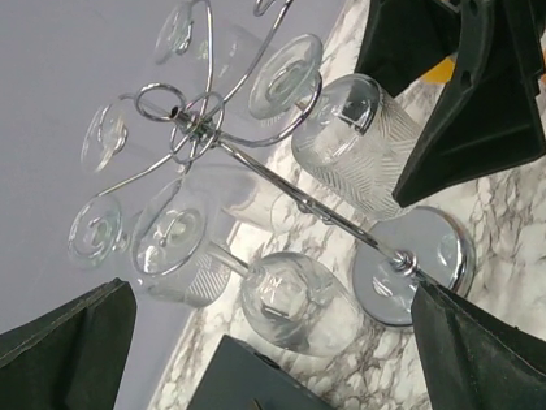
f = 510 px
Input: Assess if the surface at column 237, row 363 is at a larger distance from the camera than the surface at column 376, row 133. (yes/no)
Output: Yes
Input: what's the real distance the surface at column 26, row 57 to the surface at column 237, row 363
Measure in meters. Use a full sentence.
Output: The segment joining the surface at column 26, row 57 and the surface at column 237, row 363 has a length of 0.445 m.
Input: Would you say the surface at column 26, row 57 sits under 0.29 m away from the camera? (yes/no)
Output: No
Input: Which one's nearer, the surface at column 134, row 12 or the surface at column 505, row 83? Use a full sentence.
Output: When the surface at column 134, row 12 and the surface at column 505, row 83 are compared by distance to the camera, the closer is the surface at column 505, row 83.
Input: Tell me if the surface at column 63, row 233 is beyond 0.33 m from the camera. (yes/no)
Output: Yes
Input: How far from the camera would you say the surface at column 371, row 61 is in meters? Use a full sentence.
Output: Along the camera's viewing axis, the surface at column 371, row 61 is 0.332 m out.
